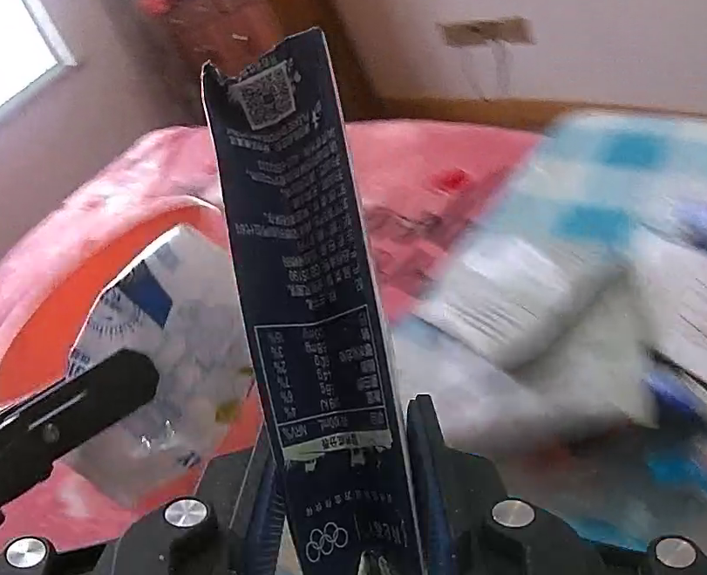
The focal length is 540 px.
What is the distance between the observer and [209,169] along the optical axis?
111.3cm

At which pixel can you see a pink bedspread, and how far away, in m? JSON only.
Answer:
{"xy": [424, 171], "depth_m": 0.743}

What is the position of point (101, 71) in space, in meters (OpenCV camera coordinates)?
(-1.310, -1.109, 2.407)

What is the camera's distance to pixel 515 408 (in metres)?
0.27

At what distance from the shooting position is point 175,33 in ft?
7.60

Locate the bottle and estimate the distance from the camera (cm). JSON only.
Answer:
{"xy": [172, 354], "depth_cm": 17.0}

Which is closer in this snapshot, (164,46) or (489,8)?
(489,8)

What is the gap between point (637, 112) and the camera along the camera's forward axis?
1417 mm

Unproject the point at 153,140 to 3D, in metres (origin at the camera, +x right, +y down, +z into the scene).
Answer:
(-0.657, -0.479, 1.636)

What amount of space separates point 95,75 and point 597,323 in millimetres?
2812

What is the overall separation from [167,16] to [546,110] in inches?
70.35

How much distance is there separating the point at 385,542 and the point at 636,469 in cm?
20.1

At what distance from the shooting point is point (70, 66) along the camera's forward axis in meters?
2.30

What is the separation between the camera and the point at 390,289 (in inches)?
23.66

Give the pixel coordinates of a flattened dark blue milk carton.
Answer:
(307, 293)

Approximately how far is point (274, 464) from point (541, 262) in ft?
0.81

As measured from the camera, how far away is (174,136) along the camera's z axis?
1.51m

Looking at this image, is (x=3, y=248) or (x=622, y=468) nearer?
(x=622, y=468)

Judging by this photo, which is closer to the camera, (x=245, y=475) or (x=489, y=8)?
(x=245, y=475)

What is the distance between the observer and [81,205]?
148.9 cm
